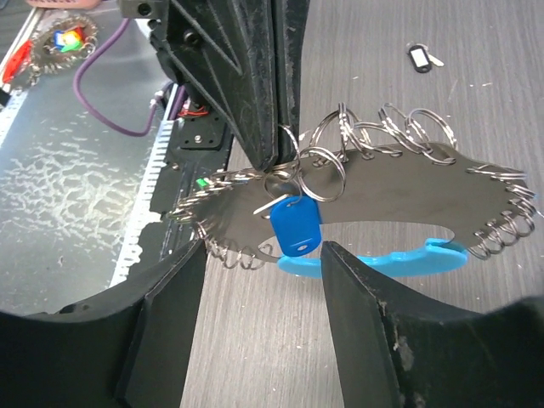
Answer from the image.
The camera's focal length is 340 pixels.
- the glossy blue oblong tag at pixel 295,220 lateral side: right
